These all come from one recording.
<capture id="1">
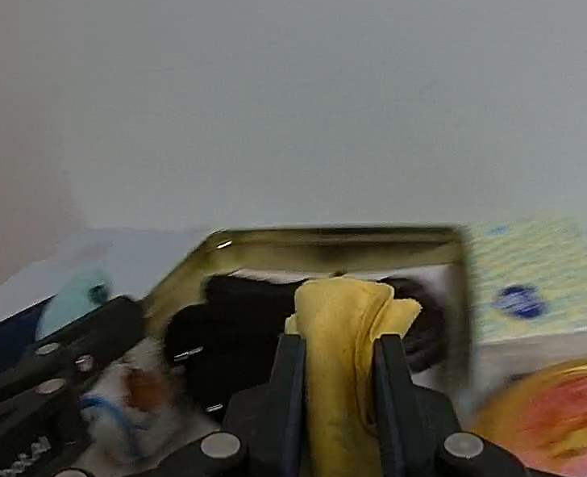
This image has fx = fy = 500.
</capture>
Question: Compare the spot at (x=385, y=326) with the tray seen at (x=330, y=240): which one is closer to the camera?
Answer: The spot at (x=385, y=326) is closer to the camera.

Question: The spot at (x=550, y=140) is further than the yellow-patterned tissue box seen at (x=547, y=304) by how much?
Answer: Looks like 4 inches.

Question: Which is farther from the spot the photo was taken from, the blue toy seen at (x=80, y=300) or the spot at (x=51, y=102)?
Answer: The spot at (x=51, y=102) sits farther back.

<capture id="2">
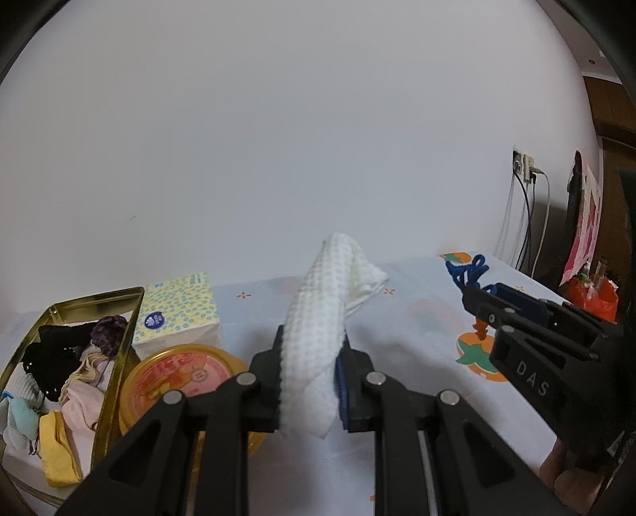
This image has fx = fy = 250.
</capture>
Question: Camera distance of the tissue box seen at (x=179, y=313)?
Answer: Close to 8 inches.

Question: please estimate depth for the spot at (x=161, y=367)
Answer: The spot at (x=161, y=367) sits about 6 inches away.

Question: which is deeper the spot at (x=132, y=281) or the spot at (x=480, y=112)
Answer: The spot at (x=480, y=112), I'd say.

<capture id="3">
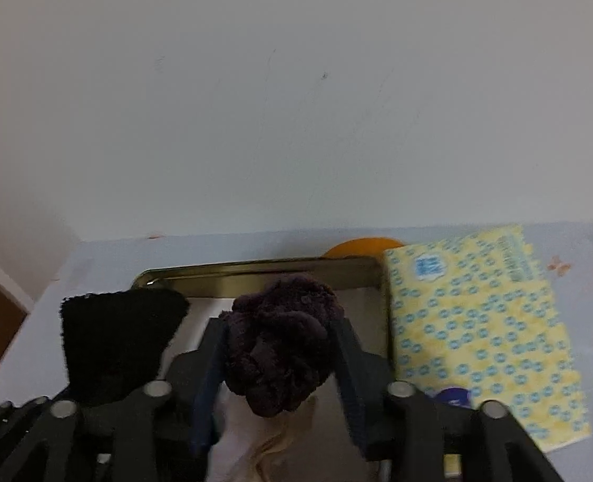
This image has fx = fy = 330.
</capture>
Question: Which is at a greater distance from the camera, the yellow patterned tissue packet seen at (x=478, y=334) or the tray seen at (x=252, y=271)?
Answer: the tray

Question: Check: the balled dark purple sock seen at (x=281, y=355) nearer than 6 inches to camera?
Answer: yes

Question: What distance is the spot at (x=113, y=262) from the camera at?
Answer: 13 inches.

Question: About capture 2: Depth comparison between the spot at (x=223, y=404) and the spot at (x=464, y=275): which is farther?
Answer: The spot at (x=464, y=275) is the farther one.

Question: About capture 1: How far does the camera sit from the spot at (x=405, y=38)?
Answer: The depth is 14 inches.

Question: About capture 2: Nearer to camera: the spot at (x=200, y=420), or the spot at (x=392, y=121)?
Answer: The spot at (x=200, y=420) is closer.

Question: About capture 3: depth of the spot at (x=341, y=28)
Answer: Maybe 5 inches.

